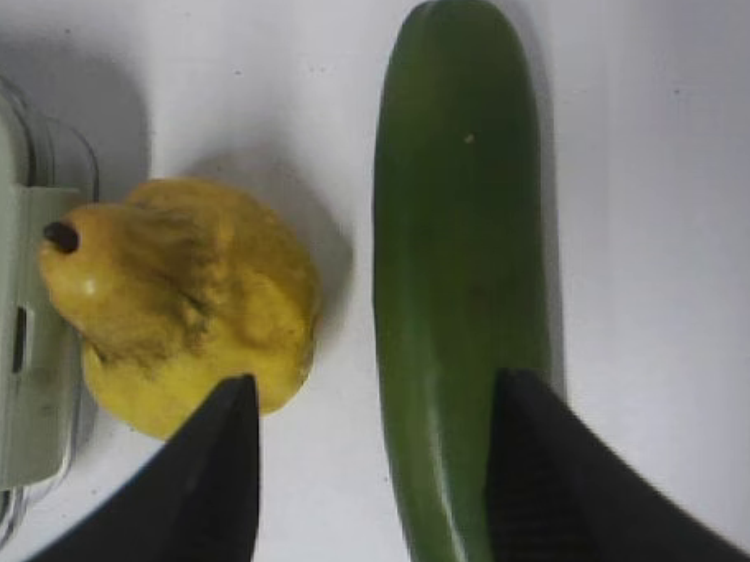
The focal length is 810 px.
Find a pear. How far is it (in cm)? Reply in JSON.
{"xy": [185, 305], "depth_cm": 19.8}
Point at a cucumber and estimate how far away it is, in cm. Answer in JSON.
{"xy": [455, 305], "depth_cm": 20.1}
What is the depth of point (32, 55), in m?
0.28
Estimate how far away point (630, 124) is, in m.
0.23
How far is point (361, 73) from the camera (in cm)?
25.1
